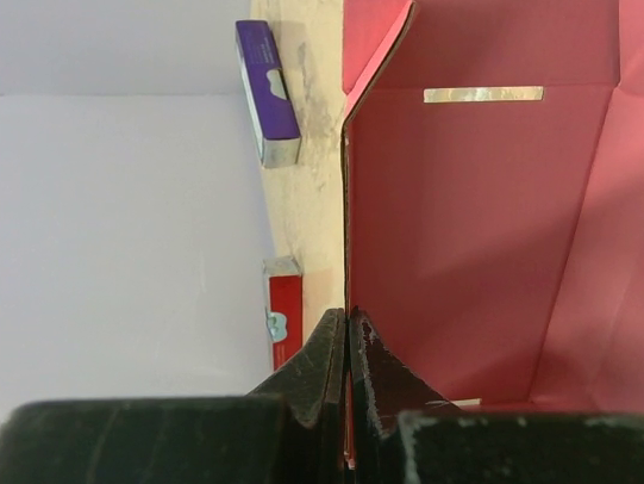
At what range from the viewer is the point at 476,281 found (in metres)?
0.170

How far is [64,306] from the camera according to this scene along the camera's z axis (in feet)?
2.296

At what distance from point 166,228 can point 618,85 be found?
28.37 inches

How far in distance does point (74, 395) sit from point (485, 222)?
67.6cm

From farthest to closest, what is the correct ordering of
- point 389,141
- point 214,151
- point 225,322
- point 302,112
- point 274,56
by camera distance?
point 214,151
point 225,322
point 274,56
point 302,112
point 389,141

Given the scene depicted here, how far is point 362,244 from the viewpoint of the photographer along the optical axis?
0.535ft

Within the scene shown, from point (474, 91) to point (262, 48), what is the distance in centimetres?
47.1

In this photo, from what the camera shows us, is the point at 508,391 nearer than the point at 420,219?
No

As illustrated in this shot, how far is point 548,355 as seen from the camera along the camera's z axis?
0.584 feet

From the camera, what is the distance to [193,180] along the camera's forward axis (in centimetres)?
81.4

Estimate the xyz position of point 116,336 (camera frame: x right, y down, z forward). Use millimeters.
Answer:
(-301, 139, 697)

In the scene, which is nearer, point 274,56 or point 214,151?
point 274,56

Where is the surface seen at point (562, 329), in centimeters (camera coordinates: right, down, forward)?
(9.1, 3.3, 16.9)

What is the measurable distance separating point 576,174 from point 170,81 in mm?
810

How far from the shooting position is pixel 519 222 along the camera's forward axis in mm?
161

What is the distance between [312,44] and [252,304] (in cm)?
43.6

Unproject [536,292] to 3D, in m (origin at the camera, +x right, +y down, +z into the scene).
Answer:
(0.081, 0.019, 0.172)

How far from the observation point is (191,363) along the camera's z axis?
2.306 ft

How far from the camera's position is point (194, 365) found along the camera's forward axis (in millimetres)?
702

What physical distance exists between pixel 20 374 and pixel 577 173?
739mm

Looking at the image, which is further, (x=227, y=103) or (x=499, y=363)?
(x=227, y=103)

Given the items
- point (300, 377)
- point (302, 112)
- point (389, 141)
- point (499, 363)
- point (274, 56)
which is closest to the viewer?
point (300, 377)

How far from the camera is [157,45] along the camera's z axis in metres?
0.759
